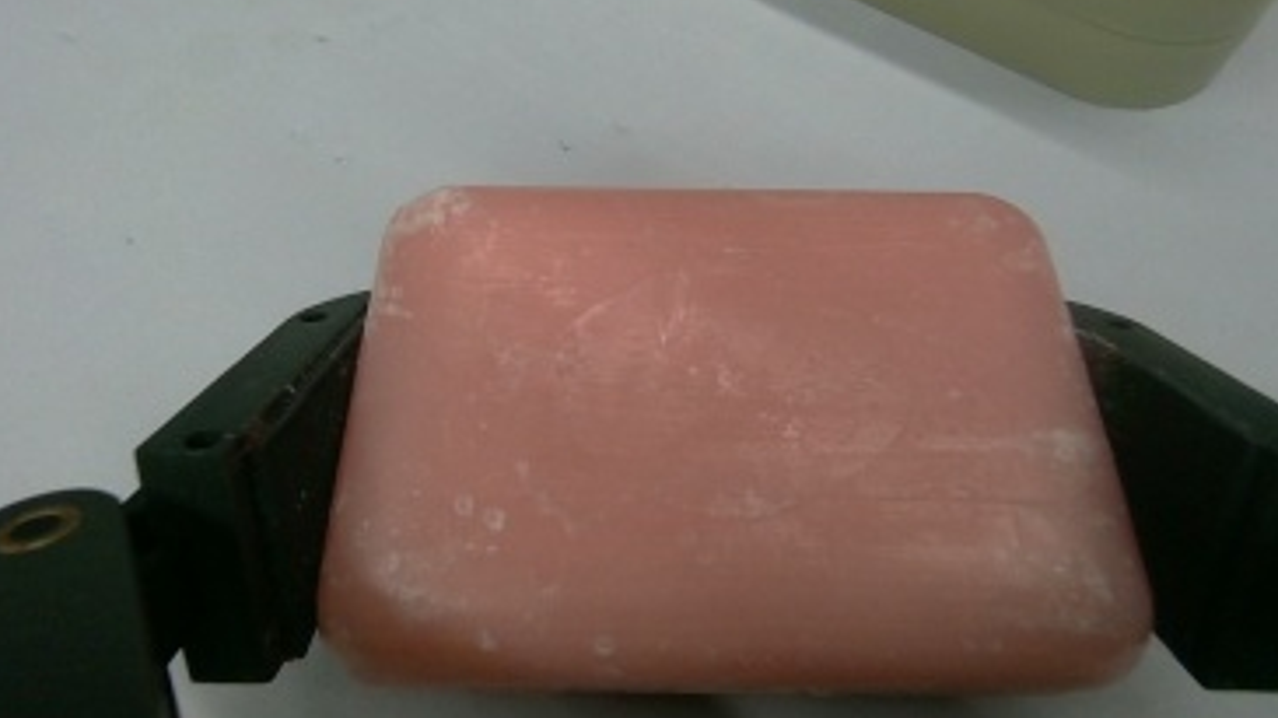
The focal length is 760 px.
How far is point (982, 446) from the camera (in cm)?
7.0
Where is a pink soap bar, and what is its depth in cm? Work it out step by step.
Location: (730, 471)
Endpoints: (349, 437), (1106, 444)
Span in the image = sqrt((1106 - 349)^2 + (444 - 437)^2) = 757 px
True span ≈ 7.2 cm
Depth = focal length * true span / span in the image = 760 * 7.2 / 757 = 7.2 cm
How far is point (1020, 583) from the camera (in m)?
0.06
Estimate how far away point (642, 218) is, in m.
0.08
